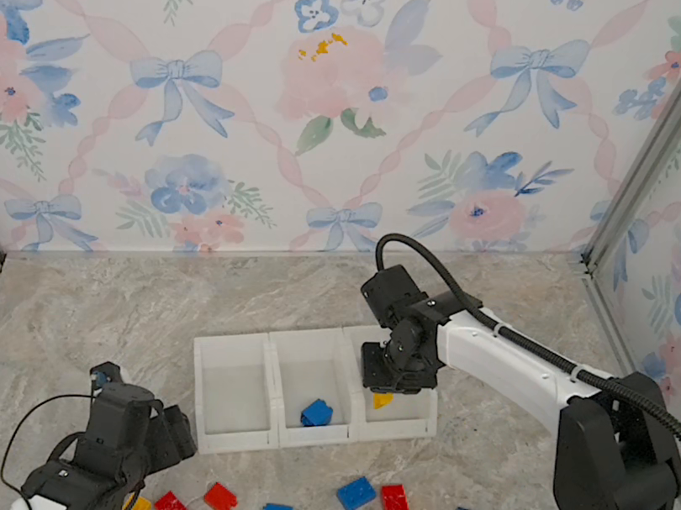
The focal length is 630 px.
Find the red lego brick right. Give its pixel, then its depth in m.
(393, 496), 0.911 m
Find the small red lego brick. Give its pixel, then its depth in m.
(217, 496), 0.917 m
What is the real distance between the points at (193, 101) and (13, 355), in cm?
53.1
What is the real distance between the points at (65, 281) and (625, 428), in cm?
95.3
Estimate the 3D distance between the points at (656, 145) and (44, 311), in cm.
109.4
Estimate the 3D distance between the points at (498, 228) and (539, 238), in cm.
9.3
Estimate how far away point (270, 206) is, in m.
1.181
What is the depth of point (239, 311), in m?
1.152
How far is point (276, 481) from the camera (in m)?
0.938
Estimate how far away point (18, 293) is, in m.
1.179
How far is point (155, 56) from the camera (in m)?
0.964
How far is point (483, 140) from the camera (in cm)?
107.1
